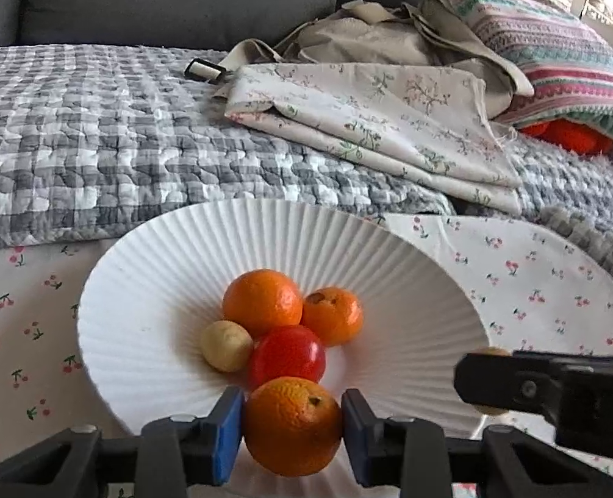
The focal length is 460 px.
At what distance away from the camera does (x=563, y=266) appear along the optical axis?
364mm

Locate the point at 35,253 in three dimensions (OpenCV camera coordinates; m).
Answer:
(-0.184, -0.001, 0.270)

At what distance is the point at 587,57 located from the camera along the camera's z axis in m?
0.565

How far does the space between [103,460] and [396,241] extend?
0.249 meters

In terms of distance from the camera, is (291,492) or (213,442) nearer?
(213,442)

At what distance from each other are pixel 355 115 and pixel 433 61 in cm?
23.2

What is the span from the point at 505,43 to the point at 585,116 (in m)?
0.161

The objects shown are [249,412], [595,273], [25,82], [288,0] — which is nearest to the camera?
[249,412]

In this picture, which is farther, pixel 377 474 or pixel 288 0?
pixel 288 0

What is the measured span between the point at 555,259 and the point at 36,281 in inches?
16.39

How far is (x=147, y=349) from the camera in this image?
205mm

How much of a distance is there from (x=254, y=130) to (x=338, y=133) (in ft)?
0.243

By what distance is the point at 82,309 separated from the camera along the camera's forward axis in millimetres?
193

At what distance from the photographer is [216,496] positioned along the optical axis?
17.2 cm

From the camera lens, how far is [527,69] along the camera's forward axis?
21.64 inches

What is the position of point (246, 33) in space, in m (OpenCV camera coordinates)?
(-0.099, -0.370, 0.712)

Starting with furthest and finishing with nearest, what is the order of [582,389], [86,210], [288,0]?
[288,0]
[86,210]
[582,389]

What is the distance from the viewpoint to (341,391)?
0.230 meters

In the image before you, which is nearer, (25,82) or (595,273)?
(595,273)

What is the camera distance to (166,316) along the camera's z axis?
0.232 metres

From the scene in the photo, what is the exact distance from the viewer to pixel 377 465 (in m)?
0.091

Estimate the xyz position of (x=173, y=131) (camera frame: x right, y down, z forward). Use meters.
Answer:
(-0.107, -0.097, 0.352)

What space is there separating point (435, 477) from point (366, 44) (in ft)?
2.048
